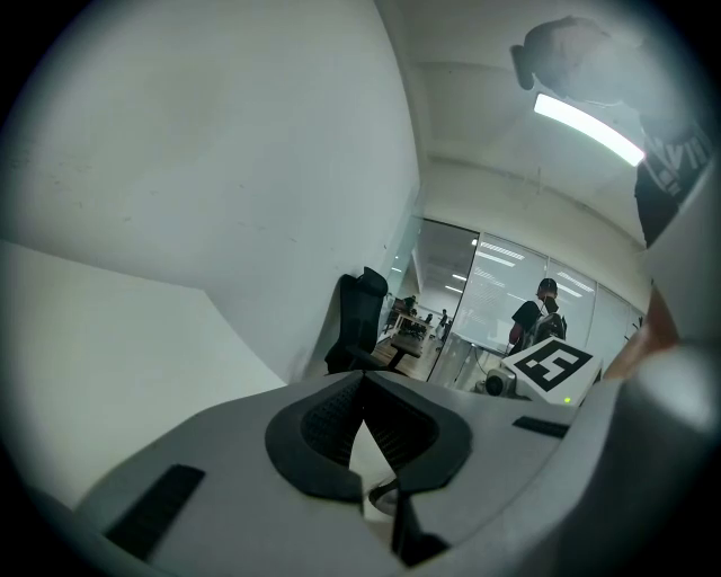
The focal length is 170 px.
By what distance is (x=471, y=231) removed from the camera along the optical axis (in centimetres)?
218.8

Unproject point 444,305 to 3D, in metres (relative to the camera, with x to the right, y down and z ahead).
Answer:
(1.324, 0.283, 2.562)

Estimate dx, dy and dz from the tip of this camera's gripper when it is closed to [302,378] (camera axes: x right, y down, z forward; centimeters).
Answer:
(-42.9, 58.5, 98.0)

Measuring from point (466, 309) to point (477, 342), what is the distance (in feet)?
1.663

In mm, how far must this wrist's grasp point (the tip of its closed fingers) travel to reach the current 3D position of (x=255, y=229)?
593

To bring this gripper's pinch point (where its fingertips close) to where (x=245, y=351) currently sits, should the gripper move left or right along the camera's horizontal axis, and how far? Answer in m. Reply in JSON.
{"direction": "left", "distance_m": 0.201}

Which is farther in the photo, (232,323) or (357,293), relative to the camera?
(357,293)

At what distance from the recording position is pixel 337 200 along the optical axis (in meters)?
0.805

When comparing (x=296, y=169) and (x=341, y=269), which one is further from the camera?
(x=341, y=269)

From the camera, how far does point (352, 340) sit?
1.172m

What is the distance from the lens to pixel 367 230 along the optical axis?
1.204m

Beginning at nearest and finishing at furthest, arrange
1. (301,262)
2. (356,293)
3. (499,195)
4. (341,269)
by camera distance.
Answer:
(301,262), (341,269), (356,293), (499,195)

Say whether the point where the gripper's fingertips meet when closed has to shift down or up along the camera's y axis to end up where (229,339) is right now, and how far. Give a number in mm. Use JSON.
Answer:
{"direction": "down", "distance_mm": 36}

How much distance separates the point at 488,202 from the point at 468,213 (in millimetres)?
392

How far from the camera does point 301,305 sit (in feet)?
2.806

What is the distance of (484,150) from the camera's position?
1.722m

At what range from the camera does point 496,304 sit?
2.038 m

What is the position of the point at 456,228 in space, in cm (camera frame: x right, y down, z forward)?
(142.1, -90.3, 227.6)

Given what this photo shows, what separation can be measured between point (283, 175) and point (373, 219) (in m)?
0.803

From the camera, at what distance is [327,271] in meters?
0.952

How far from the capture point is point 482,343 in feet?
6.837

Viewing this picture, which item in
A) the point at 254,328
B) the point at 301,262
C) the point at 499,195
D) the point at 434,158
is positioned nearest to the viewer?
the point at 254,328

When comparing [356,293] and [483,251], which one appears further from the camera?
[483,251]

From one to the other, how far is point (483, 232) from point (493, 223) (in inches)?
8.85

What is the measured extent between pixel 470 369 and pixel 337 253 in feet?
8.442

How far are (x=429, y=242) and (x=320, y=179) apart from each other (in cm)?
237.8

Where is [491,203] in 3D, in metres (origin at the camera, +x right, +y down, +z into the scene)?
(1.957, -1.284, 2.038)
